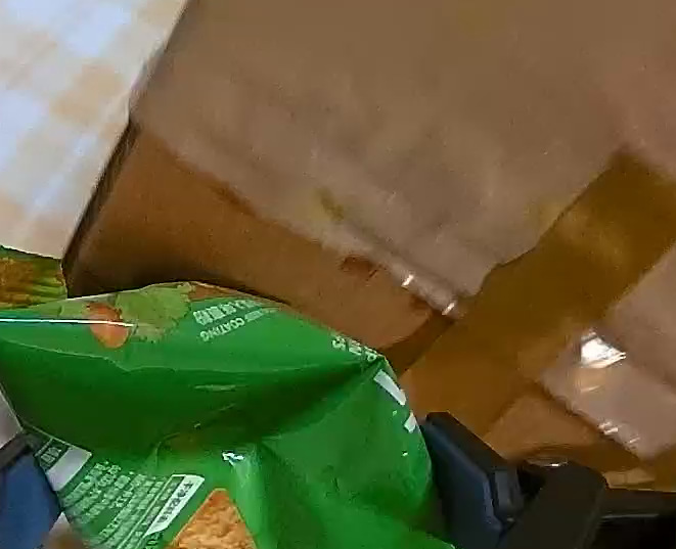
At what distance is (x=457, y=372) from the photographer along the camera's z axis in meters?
0.209

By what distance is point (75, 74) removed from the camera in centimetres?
32.4

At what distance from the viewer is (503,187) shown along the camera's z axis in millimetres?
173

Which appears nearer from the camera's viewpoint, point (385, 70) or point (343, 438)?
point (343, 438)

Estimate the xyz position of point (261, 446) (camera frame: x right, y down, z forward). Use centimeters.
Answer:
(-1.3, 3.0, 13.0)

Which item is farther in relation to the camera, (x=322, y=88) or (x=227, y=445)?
(x=322, y=88)

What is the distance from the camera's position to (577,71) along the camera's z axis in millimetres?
150

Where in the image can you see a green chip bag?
(222, 420)

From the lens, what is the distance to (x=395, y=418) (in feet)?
0.414

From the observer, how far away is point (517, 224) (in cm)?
17.8

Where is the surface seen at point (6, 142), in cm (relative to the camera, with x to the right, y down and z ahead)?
(-13.0, -5.2, 27.8)

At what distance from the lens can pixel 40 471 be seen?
0.373ft

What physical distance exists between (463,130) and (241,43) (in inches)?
2.06

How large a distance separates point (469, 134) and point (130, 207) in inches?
3.58

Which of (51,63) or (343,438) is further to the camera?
(51,63)

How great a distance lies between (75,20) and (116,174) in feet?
0.649

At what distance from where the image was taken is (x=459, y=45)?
0.496ft

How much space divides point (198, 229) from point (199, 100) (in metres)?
0.038

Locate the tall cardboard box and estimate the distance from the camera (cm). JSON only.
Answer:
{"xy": [519, 83], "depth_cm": 15.4}
